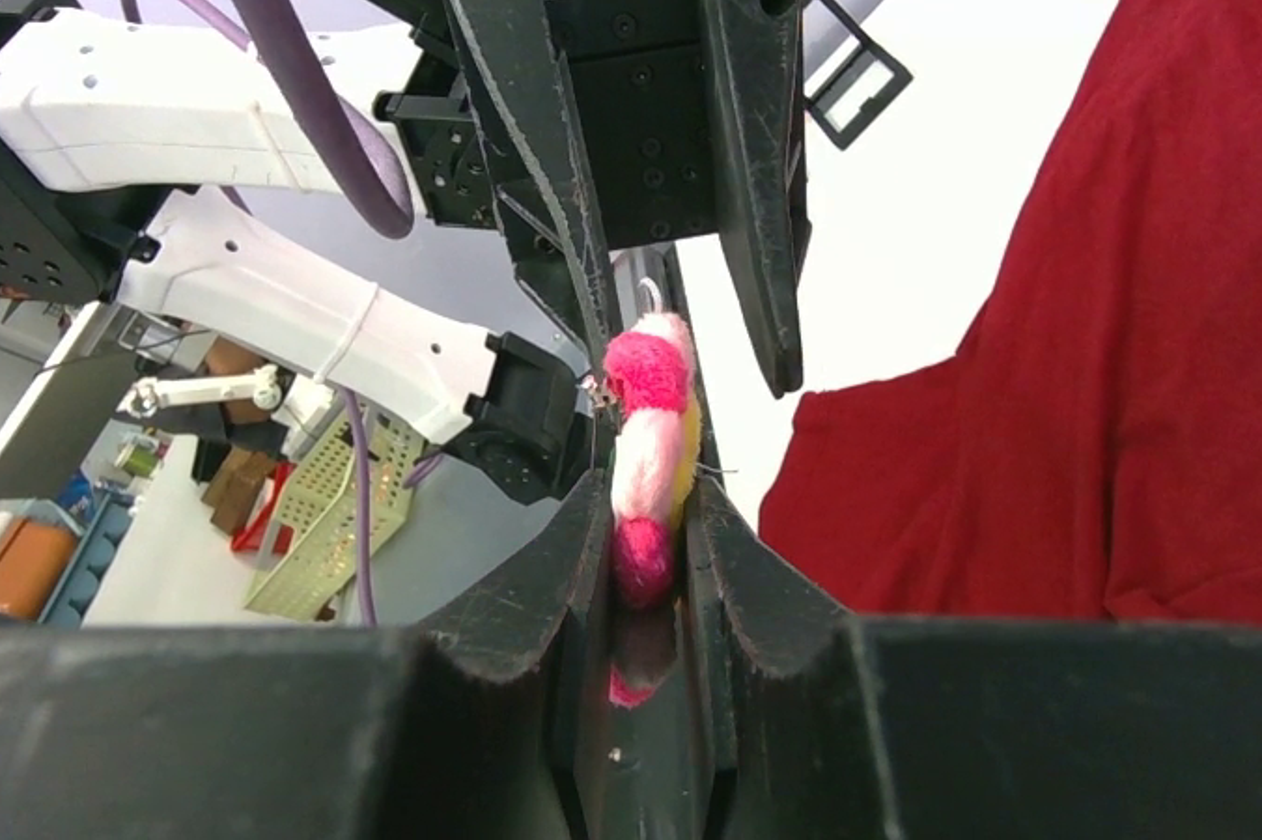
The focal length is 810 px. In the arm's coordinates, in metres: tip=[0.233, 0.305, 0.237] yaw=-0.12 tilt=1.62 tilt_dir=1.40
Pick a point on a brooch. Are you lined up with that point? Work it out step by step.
Brooch: at (648, 439)
Where the gripper would land if it went straight down: (1166, 772)
Offset right in the image ≈ 0.022 m (as if seen from straight overhead; perspective puts the point's pixel left of the landing spot)
Offset up in the image ≈ -0.012 m (as if seen from straight overhead; perspective puts the point's pixel above the landing spot)
Image right, in the arm's axes = (cos(yaw), sin(yaw)) = (cos(-0.12), sin(-0.12)) = (0.993, -0.120)
Image up, in the arm's axes = (-sin(yaw), cos(yaw)) = (0.120, 0.993)
Move = offset right × image right + offset up × image up = 0.022 × (0.993, -0.120) + (-0.012) × (0.120, 0.993) = (0.020, -0.015) m
Goal = tip + move = (0.233, 0.305) + (0.020, -0.015) = (0.253, 0.290) m
Length of the move = √(0.020² + (-0.015)²) = 0.025 m
Lined up (within 0.02 m)? 0.025 ≥ 0.02, so no
